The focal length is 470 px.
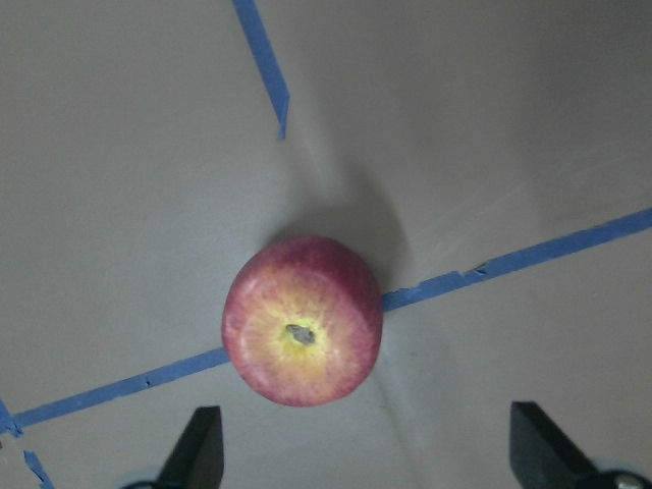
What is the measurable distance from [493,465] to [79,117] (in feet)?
0.961

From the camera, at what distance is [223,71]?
0.749 feet

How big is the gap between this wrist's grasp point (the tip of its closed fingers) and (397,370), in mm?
102

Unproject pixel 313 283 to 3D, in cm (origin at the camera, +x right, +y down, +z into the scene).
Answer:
(-0.6, 1.5, 19.2)

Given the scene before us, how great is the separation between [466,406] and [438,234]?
3.90 inches

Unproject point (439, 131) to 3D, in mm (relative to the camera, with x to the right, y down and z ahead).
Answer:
(53, -54, 224)

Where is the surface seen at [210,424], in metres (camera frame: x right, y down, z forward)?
(-0.033, 0.050, 0.134)

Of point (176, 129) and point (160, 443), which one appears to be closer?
point (176, 129)

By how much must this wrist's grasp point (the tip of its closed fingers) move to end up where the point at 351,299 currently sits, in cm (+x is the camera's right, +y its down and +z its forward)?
(-0.2, -3.6, 3.2)

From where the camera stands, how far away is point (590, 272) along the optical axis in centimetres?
23.4

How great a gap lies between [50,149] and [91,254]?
59mm

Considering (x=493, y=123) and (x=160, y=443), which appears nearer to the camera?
(x=493, y=123)

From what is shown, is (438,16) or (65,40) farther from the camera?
(65,40)

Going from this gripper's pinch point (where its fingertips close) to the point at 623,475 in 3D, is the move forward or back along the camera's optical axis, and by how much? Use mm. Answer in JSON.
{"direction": "back", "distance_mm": 58}

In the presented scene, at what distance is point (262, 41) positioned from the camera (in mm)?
222

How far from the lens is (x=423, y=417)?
26.5 cm

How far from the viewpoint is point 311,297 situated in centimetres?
19.2

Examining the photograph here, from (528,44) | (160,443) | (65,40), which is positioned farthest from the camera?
(160,443)

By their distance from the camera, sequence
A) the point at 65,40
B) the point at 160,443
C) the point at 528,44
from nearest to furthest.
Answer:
the point at 528,44, the point at 65,40, the point at 160,443

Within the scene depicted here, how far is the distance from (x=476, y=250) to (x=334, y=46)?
0.120m

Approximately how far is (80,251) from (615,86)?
0.281 meters

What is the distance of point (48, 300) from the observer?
272 millimetres

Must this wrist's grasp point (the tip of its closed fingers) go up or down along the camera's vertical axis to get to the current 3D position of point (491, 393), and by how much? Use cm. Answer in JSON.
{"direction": "down", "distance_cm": 2.2}

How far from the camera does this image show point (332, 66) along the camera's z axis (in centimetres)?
22.2

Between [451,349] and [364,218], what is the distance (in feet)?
0.280

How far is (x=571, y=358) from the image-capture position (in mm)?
247

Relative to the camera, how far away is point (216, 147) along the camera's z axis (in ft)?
0.782
